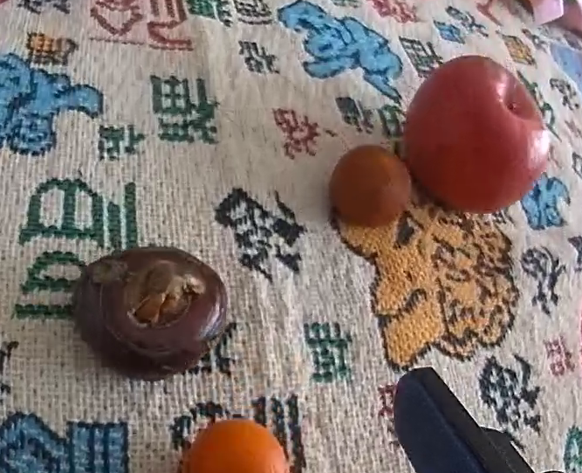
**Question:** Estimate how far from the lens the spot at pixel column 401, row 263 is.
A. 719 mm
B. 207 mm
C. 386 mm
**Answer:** B.

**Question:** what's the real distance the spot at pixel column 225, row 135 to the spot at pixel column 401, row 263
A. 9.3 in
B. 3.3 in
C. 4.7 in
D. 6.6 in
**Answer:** B.

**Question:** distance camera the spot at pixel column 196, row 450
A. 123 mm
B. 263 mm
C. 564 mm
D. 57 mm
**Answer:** A.

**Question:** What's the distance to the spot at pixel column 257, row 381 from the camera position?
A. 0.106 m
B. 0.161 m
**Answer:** B.

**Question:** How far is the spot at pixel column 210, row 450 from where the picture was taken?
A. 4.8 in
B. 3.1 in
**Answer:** A.

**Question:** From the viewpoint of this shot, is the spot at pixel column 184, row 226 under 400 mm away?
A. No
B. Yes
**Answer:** B.

